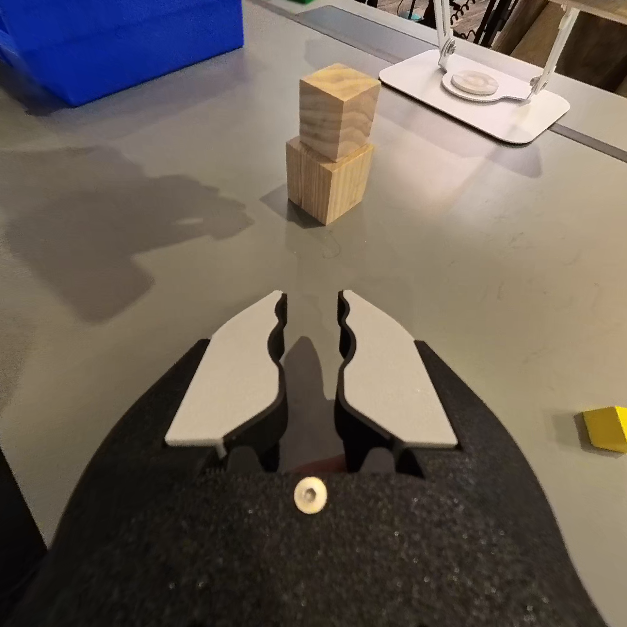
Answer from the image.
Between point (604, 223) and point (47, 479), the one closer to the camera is point (47, 479).
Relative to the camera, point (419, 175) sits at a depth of 27.3 centimeters.
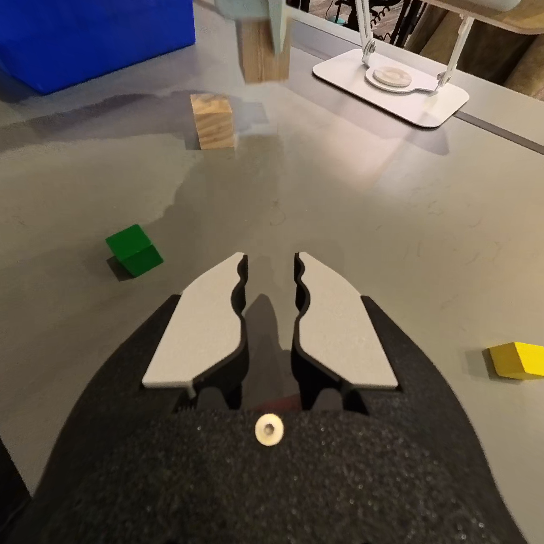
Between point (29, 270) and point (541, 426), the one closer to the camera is point (541, 426).
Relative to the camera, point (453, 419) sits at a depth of 5.5 centimeters.
